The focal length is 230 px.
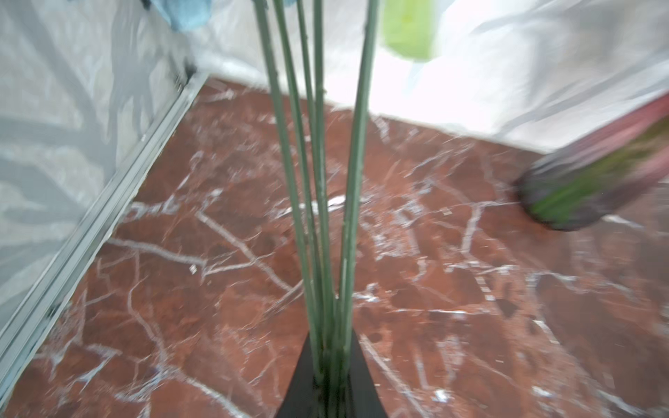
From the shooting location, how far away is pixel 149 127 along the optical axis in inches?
15.09

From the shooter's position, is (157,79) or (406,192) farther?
(157,79)

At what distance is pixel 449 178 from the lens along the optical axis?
361 mm

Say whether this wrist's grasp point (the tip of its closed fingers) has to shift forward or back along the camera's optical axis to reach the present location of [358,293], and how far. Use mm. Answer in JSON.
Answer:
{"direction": "forward", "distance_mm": 170}

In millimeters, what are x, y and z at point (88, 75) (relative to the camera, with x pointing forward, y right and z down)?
(282, -296, -150)

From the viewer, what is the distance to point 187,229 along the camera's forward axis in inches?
10.61

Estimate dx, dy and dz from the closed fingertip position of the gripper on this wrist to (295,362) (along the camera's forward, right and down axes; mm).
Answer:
(133, -36, 89)

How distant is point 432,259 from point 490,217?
0.12 metres

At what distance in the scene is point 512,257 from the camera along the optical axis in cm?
31.4

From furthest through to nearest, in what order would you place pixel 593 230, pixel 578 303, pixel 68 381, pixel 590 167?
pixel 593 230
pixel 578 303
pixel 590 167
pixel 68 381

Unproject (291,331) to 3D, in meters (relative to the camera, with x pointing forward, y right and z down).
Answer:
(0.238, -0.043, 0.117)

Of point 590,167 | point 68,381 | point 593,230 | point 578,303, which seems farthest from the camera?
point 593,230

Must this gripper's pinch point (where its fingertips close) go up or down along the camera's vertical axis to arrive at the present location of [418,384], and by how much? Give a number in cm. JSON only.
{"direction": "down", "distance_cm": 11.4}

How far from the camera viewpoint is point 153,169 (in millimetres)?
296

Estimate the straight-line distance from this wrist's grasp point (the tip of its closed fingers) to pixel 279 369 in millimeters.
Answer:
166

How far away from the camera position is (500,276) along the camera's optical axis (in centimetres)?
30.0

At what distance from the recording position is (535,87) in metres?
0.38

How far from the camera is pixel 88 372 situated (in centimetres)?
20.2

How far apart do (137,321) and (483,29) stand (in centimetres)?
52.6

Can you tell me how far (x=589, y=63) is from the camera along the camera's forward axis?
34.0cm

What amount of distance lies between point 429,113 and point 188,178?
0.41 metres

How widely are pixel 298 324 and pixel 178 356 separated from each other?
11.1 centimetres

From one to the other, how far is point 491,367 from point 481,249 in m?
0.13

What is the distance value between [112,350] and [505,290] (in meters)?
0.42

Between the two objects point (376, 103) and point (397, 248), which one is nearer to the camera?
point (397, 248)

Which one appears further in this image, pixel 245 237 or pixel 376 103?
pixel 376 103

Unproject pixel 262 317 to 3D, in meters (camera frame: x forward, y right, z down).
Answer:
(0.240, -0.072, 0.105)
